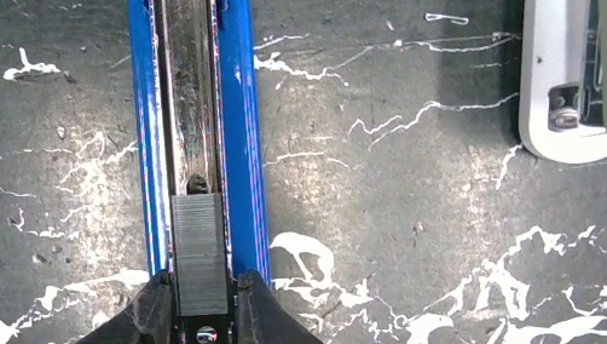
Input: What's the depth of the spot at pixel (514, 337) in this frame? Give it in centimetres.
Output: 17.3
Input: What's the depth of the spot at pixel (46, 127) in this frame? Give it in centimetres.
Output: 14.7
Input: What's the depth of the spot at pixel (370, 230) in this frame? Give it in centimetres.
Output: 16.4
